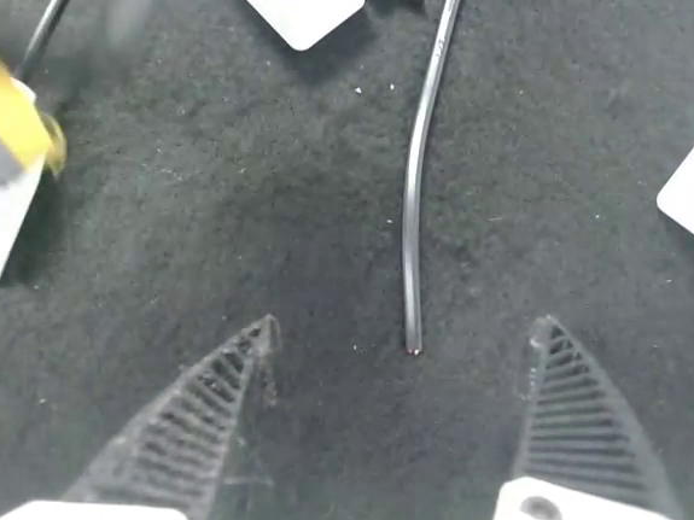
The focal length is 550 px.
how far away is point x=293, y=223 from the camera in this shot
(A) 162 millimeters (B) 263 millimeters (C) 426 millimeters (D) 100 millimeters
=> (A) 162 millimeters
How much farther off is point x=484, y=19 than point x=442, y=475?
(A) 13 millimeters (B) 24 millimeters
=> (B) 24 millimeters
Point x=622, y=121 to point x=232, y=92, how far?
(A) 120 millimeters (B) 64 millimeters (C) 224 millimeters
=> (A) 120 millimeters
